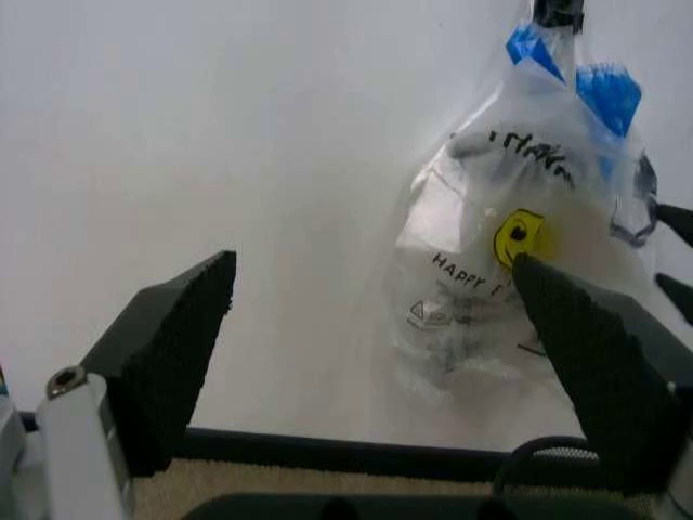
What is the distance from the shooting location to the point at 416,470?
52.8cm

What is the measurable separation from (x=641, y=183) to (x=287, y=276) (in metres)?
0.452

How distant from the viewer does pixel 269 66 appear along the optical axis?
433 mm

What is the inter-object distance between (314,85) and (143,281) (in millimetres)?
328

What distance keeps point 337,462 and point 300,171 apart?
32.4cm

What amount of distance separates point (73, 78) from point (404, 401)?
552mm

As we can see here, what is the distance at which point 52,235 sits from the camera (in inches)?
19.59

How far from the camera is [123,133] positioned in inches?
17.99

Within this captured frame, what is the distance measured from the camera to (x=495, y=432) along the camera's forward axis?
535 mm

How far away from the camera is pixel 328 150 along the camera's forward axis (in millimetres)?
459

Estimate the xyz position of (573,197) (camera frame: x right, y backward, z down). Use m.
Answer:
(0.291, -0.444, -0.060)

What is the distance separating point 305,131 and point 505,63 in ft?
0.831

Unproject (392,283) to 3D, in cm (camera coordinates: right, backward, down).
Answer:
(6.8, -49.9, 2.3)

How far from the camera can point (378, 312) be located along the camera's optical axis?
1.697 feet

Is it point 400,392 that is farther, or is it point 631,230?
point 400,392

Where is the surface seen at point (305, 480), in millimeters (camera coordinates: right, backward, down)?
(-57, -522, 244)

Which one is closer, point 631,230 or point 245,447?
point 631,230

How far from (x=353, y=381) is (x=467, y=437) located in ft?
0.608

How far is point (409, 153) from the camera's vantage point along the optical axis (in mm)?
459

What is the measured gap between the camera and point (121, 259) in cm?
50.6
